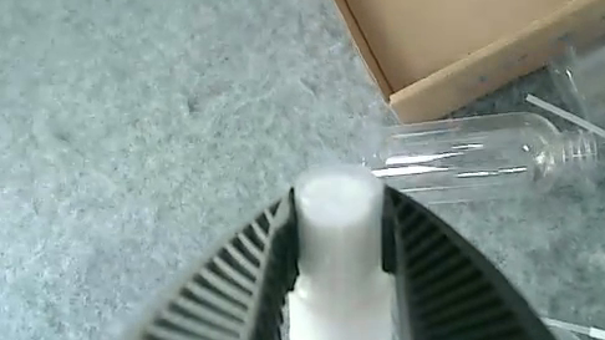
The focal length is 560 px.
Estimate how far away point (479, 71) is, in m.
0.280
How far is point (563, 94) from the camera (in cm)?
29.6
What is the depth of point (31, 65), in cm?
48.3
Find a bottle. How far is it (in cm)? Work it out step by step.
Pixel: (481, 157)
Edge pixels: (476, 117), (485, 198)
Size in pixels = sqrt((485 - 476)^2 + (198 - 117)^2) = 81 px
True size: about 4.4 cm
Depth = focal length * true size / size in pixels = 560 * 4.4 / 81 = 30.4 cm
